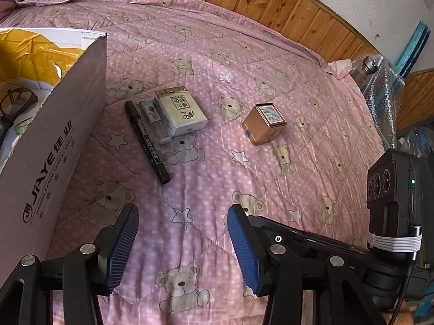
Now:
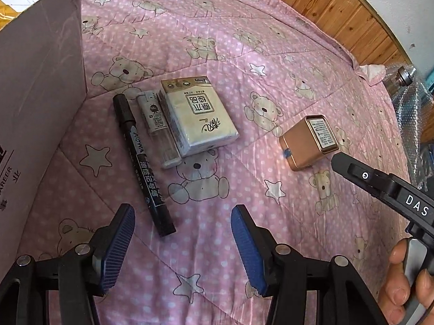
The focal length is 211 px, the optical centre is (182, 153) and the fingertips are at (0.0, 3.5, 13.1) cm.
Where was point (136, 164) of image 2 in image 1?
[143, 142]
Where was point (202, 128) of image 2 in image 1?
[183, 117]
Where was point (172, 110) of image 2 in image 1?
[163, 109]
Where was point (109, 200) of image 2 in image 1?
[127, 163]
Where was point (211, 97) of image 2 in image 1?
[188, 98]
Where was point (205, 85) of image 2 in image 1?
[183, 92]
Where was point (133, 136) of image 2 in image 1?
[140, 125]
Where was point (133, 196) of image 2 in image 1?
[142, 160]
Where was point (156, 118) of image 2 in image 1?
[154, 114]
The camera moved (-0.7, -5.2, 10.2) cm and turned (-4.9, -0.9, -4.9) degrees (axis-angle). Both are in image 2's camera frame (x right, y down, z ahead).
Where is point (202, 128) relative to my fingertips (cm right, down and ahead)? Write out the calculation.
In image 1: (183, 117)
Lens distortion: small
With the camera's turn undone = (183, 117) rotated by (4.9, 0.9, 4.9) degrees = (190, 98)
Disparity in y = 98 - 128 = -30 px
Pixels from centre = 98 - 153 = -55 px
Depth = (focal length × move down - pixels from centre × move ahead) / disparity = (211 × (-5.2) - (-55) × 10.2) / (-30) = (-1097.2 - (-561)) / (-30) = -536.2 / (-30) = 17.9 cm
Right of the camera = (x - centre x) × depth / focal length = (202 - 182) × 17.9 / 211 = 1.7 cm
Down from the camera = (y - centre y) × depth / focal length = (128 - 153) × 17.9 / 211 = -2.1 cm
Offset = (right, down, depth) - fingertips = (1.7, -2.1, 17.9) - (0.0, 3.5, 13.1) = (1.7, -5.6, 4.8) cm
Is that point where the fingertips would close? no
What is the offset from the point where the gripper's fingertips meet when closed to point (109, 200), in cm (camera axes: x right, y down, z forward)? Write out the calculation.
In image 1: (127, 163)
Lens distortion: small
With the camera's turn undone = (127, 163) rotated by (4.9, 0.9, 4.9) degrees = (131, 140)
Disparity in y = 140 - 200 = -60 px
Pixels from centre = 140 - 153 = -13 px
Depth = (focal length × move down - pixels from centre × move ahead) / disparity = (211 × (-5.2) - (-13) × 10.2) / (-60) = (-1097.2 - (-132.6)) / (-60) = -964.6 / (-60) = 16.1 cm
Right of the camera ≈ -5.9 cm
Down from the camera ≈ 3.8 cm
Offset = (right, down, depth) - fingertips = (-5.9, 3.8, 16.1) - (0.0, 3.5, 13.1) = (-5.9, 0.3, 3.0) cm
Is that point where the fingertips would close? no
